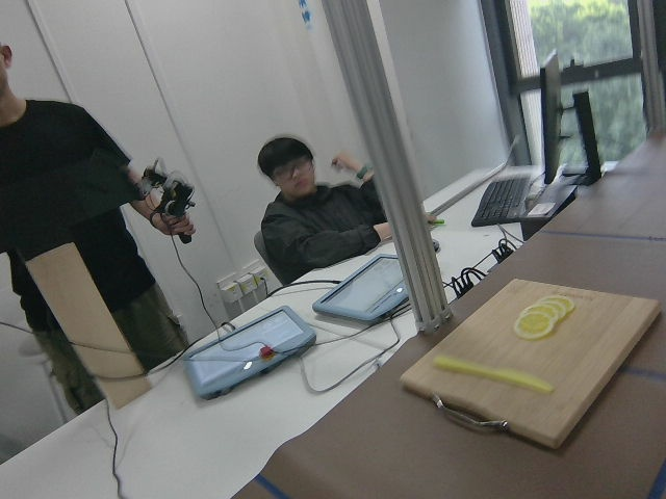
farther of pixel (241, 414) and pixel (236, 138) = pixel (236, 138)
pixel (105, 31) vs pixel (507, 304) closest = pixel (507, 304)
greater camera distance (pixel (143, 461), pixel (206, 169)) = pixel (206, 169)
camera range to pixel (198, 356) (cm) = 105.6
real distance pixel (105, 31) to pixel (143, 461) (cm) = 187.4
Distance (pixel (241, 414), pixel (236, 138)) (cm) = 191.3
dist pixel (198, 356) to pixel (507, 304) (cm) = 68.5
